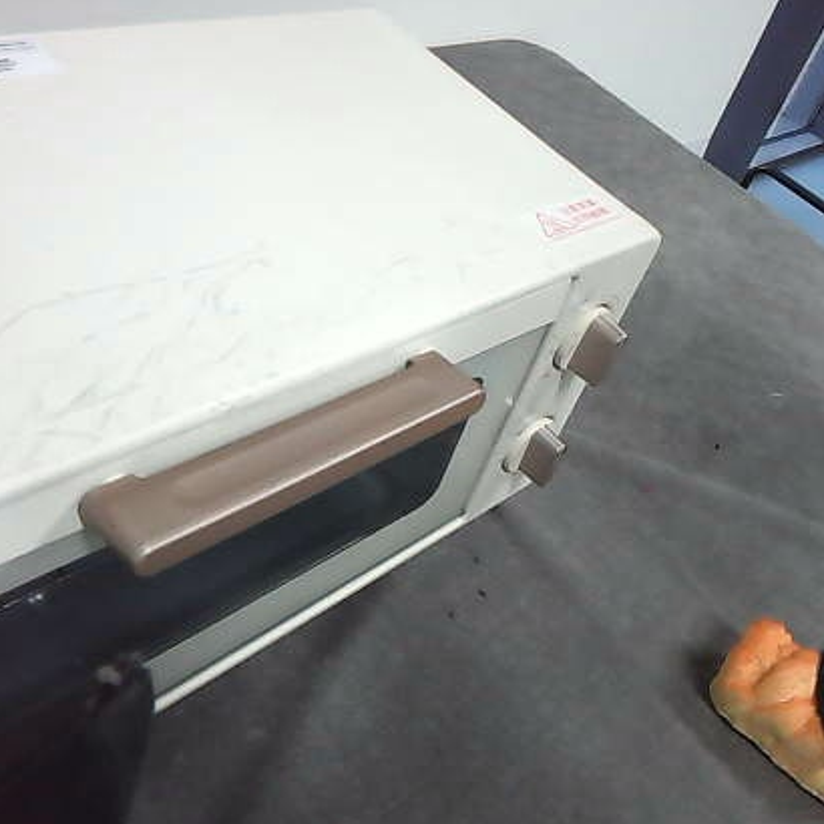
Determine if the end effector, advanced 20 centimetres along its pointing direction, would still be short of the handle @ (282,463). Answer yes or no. No
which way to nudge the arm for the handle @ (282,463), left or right Left
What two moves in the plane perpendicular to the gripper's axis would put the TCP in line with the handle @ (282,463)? 6.2 centimetres to the left and 2.4 centimetres down
